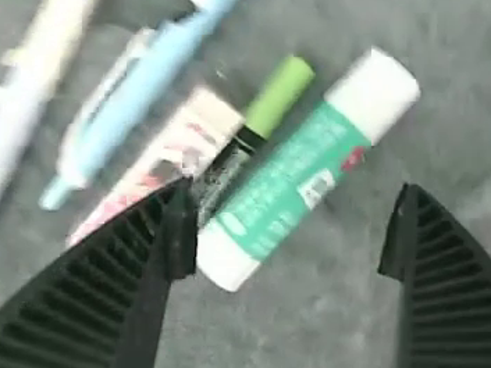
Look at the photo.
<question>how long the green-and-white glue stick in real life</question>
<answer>Roughly 8.2 cm</answer>
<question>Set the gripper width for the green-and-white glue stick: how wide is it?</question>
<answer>Roughly 1.9 cm</answer>
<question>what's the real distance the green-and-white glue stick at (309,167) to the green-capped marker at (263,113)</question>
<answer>Roughly 2.1 cm</answer>
